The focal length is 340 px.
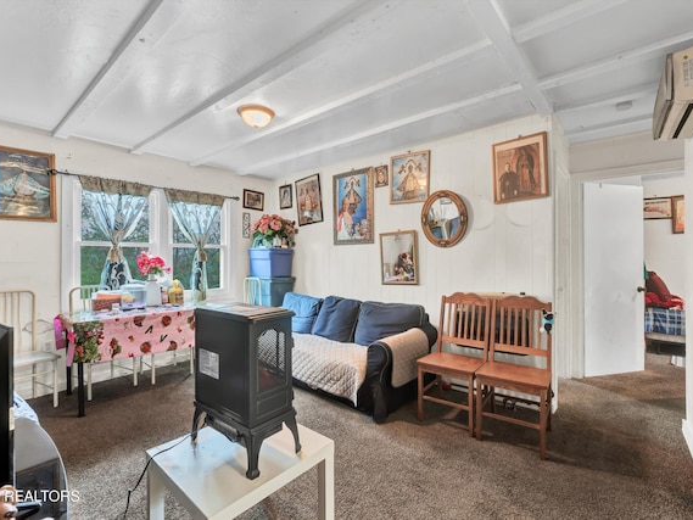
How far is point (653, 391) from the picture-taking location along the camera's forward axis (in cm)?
302

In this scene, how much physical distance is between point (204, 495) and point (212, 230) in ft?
11.7

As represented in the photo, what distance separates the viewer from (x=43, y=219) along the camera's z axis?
3.20 metres

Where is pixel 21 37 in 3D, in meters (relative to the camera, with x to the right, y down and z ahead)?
(-1.70, -1.17, 1.85)

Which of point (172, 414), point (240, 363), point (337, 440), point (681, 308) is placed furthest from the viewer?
point (681, 308)

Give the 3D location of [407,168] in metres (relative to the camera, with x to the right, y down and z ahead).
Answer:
(0.62, -0.92, 3.42)

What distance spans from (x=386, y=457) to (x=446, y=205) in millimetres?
2133

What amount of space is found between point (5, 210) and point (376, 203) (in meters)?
3.30

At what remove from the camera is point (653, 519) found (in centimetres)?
155

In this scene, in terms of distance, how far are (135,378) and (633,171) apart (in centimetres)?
510

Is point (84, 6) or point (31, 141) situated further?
point (31, 141)

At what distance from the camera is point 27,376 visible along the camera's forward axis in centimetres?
293

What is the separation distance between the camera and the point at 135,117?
112 inches

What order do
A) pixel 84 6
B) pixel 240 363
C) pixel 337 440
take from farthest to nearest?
pixel 337 440, pixel 84 6, pixel 240 363

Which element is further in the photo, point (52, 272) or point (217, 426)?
point (52, 272)

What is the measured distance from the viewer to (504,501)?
1700mm

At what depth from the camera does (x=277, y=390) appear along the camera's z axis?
53.6 inches

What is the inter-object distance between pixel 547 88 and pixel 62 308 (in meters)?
4.45

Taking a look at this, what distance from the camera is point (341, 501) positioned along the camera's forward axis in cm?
174

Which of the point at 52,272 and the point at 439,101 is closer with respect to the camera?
the point at 439,101

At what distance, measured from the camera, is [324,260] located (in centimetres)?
422

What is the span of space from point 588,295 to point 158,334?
424cm

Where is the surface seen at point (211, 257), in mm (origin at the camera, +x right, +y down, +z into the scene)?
(-1705, -31, 4391)
